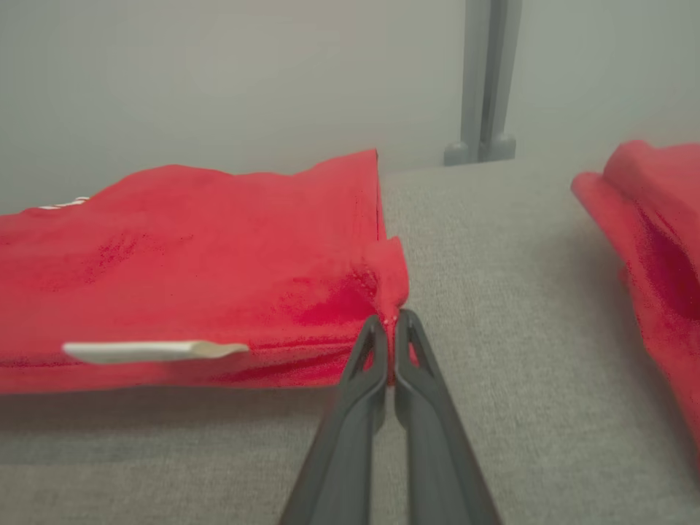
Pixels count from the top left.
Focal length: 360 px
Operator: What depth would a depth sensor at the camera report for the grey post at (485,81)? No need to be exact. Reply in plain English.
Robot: Maybe 50 cm.
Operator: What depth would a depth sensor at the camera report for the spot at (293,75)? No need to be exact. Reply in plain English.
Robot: Maybe 51 cm.
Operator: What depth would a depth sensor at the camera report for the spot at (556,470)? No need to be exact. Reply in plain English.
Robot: Maybe 12 cm.
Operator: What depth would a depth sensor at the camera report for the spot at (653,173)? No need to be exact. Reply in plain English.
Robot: Maybe 14 cm.
